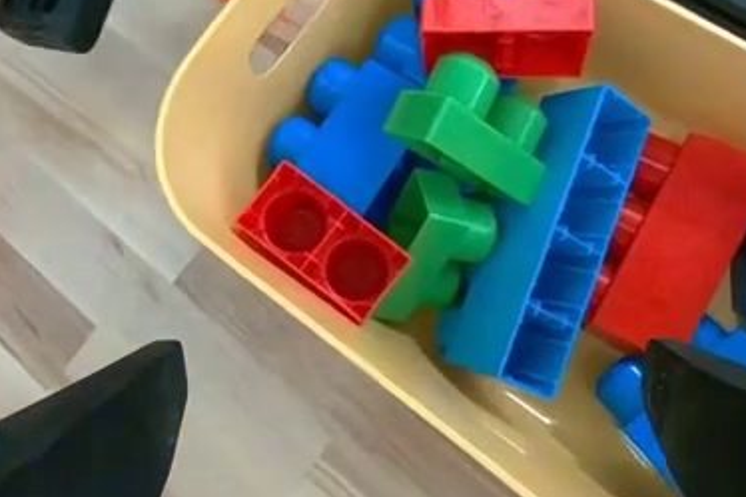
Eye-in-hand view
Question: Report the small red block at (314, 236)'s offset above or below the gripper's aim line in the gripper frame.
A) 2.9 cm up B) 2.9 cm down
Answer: B

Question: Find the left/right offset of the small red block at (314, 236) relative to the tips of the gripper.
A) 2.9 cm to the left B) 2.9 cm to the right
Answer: A

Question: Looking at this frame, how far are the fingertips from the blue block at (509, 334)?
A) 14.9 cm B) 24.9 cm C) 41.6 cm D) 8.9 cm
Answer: A

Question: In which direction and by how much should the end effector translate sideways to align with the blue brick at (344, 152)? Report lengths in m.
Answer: 0.017 m to the left

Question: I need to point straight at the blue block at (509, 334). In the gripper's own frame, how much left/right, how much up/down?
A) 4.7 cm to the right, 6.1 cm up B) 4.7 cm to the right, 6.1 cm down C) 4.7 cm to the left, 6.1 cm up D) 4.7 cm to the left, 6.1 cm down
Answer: B

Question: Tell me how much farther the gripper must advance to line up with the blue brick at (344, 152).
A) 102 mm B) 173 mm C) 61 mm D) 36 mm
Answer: B

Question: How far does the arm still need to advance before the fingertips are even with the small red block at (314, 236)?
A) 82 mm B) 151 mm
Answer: B

